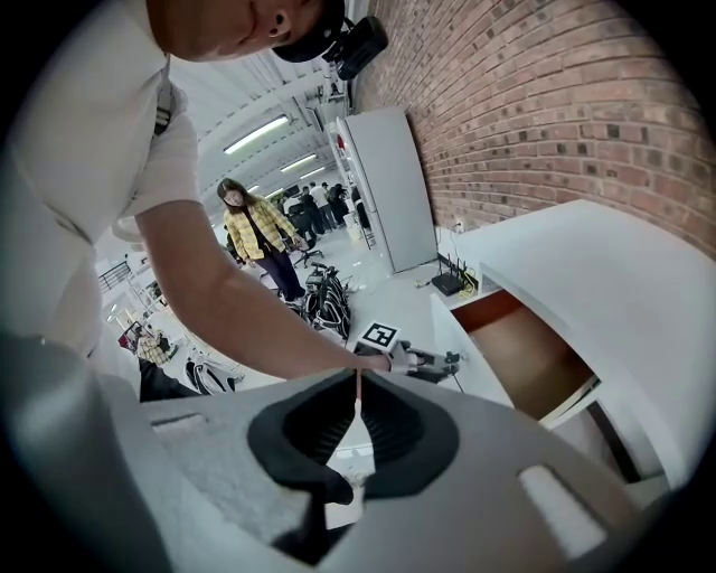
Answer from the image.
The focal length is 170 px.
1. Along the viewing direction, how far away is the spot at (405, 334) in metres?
1.1
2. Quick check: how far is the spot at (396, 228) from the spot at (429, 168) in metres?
0.6
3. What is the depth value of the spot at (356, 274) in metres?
2.1
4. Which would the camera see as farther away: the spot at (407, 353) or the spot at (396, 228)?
spot at (396, 228)
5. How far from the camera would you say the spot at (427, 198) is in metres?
1.4
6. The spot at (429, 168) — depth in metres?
1.3
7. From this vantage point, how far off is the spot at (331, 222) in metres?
4.7
